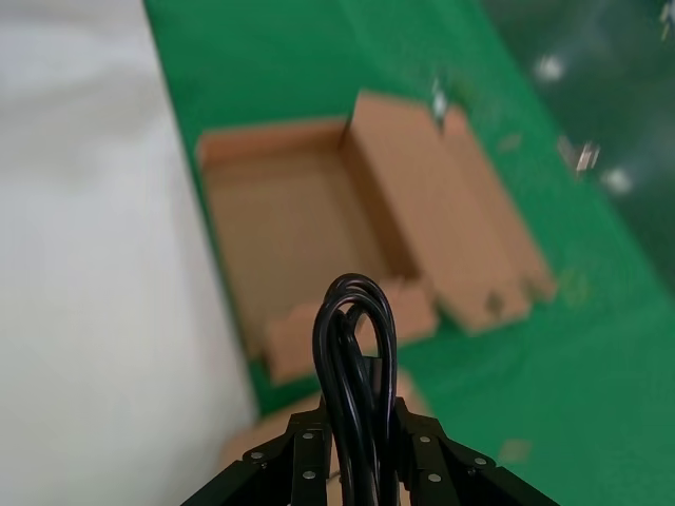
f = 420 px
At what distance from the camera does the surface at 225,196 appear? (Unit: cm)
Estimated at 46.3 cm.
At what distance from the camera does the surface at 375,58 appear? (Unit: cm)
Estimated at 63.8 cm.
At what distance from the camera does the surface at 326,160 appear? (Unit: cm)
Estimated at 52.4 cm.
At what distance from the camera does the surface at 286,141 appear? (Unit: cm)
Estimated at 49.1 cm.
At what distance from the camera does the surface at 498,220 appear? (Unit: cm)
Estimated at 56.0 cm.
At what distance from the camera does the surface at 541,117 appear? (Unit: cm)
Estimated at 68.4 cm.
